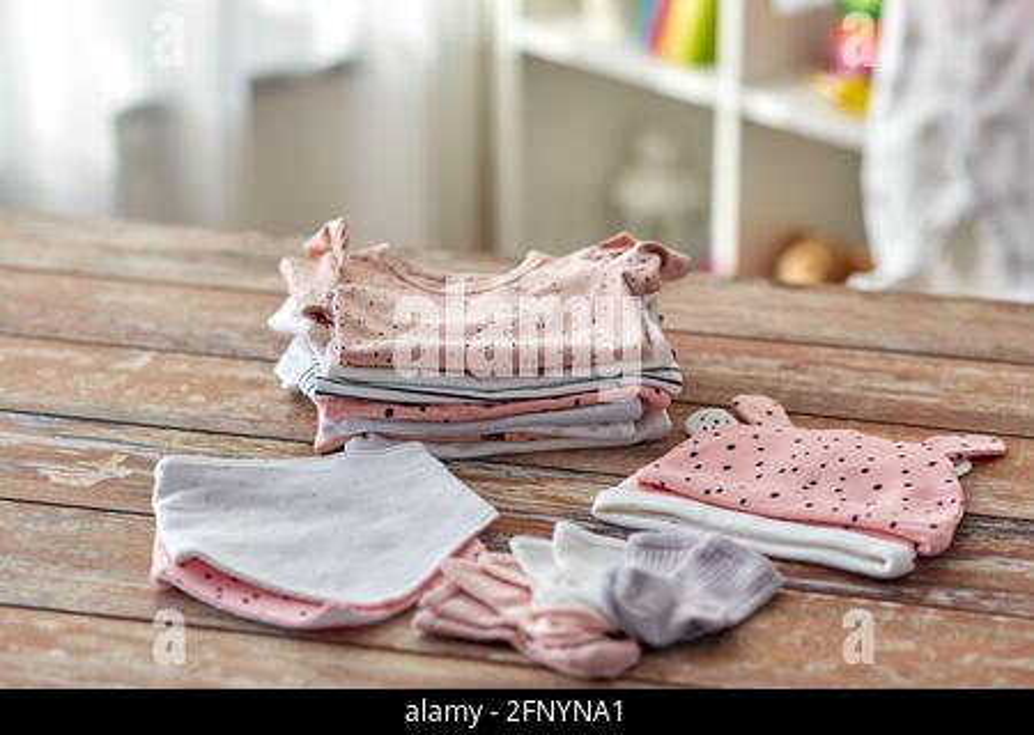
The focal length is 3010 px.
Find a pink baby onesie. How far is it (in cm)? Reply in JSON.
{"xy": [483, 304], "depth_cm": 178.6}
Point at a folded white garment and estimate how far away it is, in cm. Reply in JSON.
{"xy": [465, 393], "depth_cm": 171.1}
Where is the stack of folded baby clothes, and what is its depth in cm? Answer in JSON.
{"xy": [481, 345], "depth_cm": 172.0}
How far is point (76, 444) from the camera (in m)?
1.732
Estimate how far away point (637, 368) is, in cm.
172.9
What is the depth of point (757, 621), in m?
1.546
